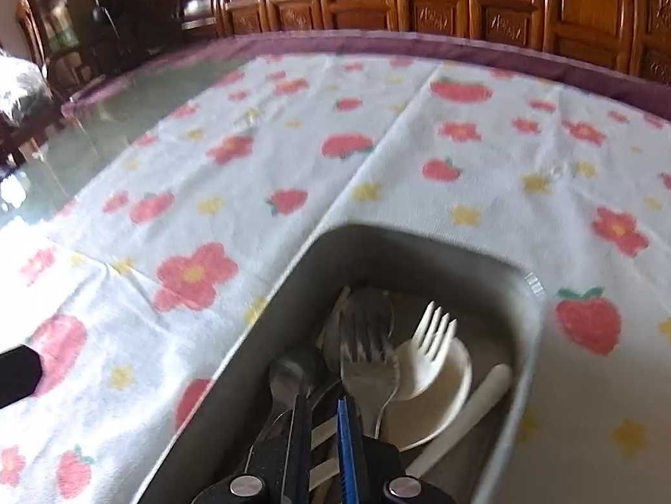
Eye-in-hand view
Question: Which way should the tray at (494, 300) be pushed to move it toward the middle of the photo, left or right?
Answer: left

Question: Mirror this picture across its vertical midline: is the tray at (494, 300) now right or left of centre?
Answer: left

